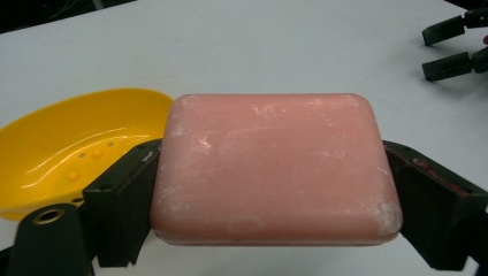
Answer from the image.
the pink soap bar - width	2.0 in
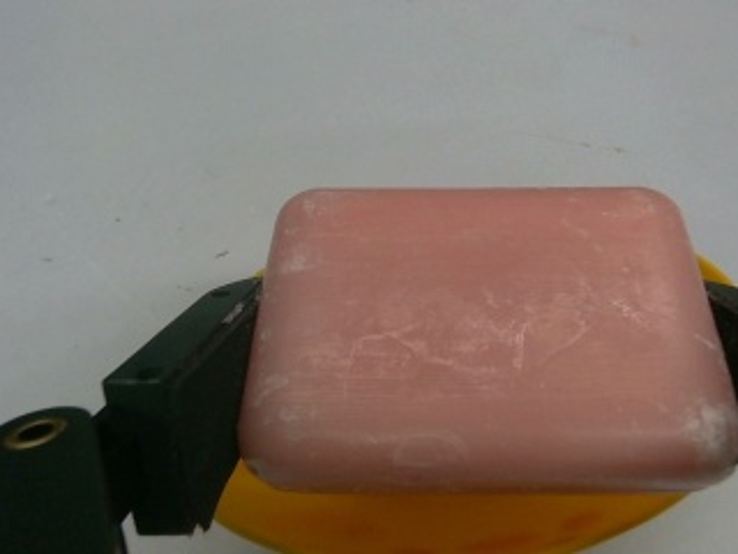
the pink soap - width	1.9 in
